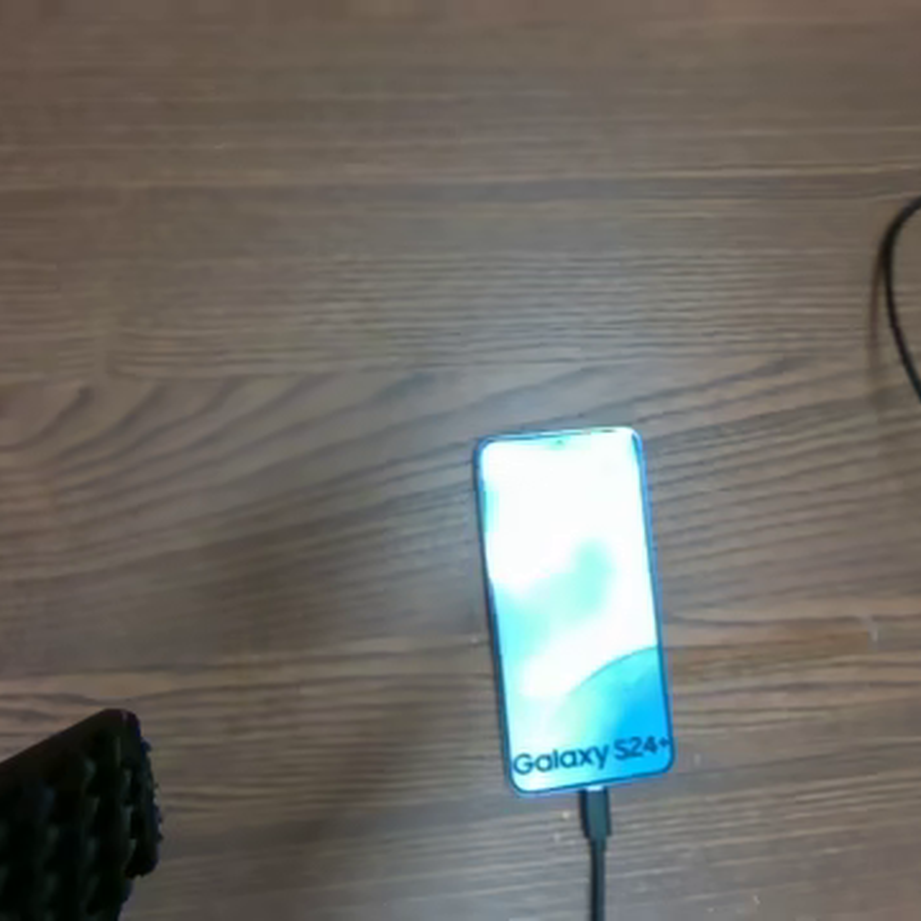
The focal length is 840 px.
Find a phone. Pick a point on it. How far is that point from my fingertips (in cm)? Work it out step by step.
Where the fingertips would meet: pixel (543, 756), depth: about 9.5 cm
Phone: pixel (558, 477), depth: about 37.9 cm
Ahead = object depth - fingertip depth = 37.9 - 9.5 = 28.4 cm
Right of the fingertips: about 0.4 cm
Down from the fingertips: about -2.7 cm
Distance = sqrt(ahead^2 + right^2 + down^2) = sqrt(28.4^2 + 0.4^2 + (-2.7)^2) = 28.5 cm
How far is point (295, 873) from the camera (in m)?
0.35
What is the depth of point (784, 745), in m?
0.39
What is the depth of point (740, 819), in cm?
38.5
